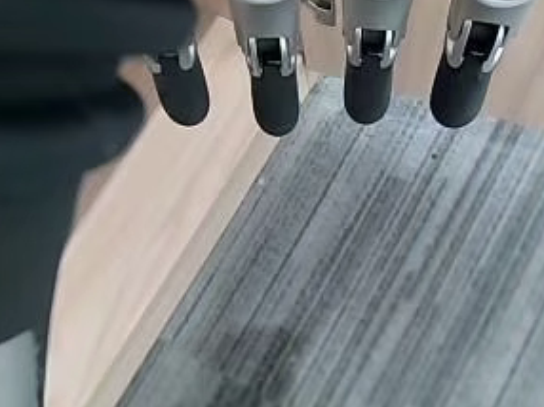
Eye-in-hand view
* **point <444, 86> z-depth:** 171 millimetres.
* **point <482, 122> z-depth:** 689 millimetres.
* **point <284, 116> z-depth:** 175 millimetres.
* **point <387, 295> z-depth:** 628 millimetres.
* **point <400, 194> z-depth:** 667 millimetres.
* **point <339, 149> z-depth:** 691 millimetres.
